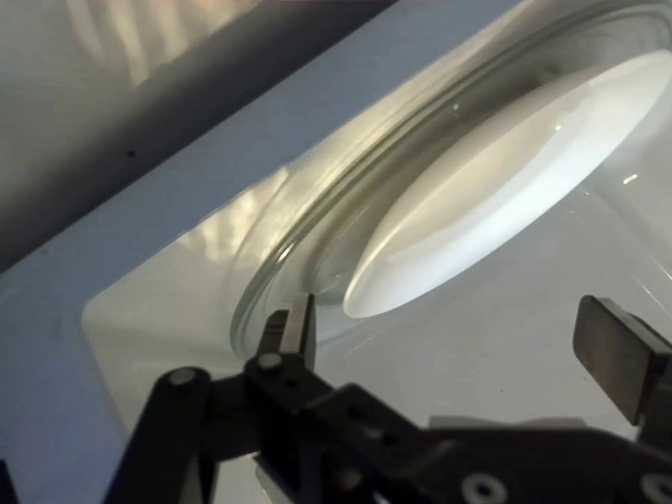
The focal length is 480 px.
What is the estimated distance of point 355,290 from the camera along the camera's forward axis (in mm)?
222

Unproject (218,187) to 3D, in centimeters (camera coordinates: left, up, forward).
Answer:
(3.8, 2.1, 15.7)

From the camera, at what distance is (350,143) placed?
0.529ft

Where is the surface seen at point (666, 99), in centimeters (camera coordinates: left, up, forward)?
(-20.1, 9.3, 28.5)

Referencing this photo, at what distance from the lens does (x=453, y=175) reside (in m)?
0.200

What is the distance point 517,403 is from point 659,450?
12.37 inches

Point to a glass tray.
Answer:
(399, 175)

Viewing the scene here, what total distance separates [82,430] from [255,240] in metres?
0.081

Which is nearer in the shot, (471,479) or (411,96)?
(471,479)

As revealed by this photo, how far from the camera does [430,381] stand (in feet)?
1.264

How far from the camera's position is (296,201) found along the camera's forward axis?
0.172 metres

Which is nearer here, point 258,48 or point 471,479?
point 471,479

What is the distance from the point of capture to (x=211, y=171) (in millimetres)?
159

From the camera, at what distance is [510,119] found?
186 mm

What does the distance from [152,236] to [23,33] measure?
0.064m

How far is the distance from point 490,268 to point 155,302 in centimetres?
29.5

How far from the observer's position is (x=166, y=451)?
0.283 feet

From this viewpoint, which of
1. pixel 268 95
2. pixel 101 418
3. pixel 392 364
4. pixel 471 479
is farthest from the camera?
pixel 392 364
